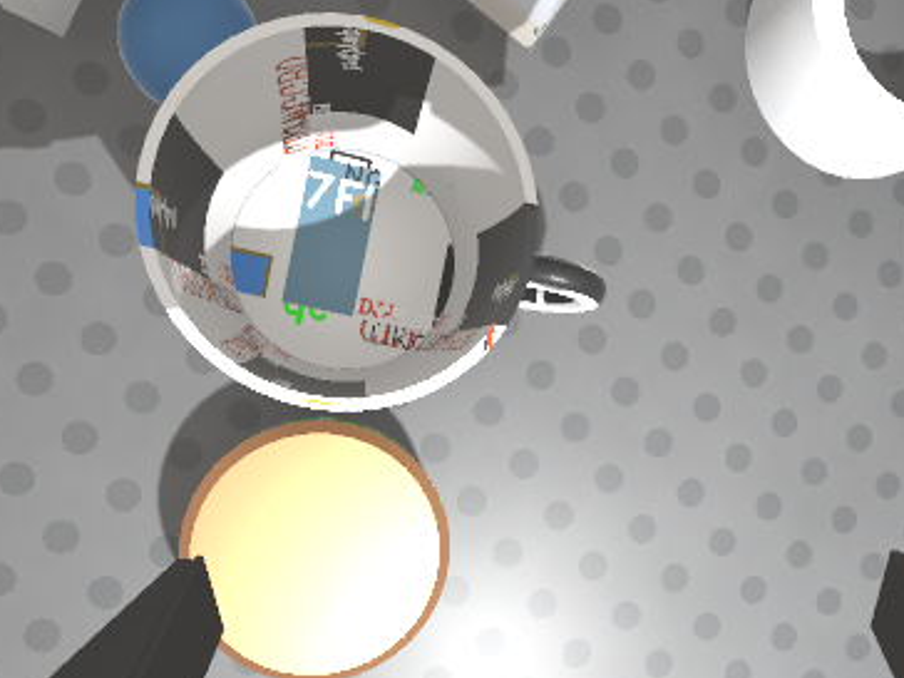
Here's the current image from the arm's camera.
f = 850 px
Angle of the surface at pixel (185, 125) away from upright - 2 degrees
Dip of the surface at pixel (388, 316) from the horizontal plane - 0 degrees
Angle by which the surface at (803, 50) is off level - 90 degrees
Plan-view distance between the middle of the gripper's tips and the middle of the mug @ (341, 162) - 80 mm
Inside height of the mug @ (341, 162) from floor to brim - 85 mm
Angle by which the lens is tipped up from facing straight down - 8 degrees
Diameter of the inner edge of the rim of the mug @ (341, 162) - 93 mm
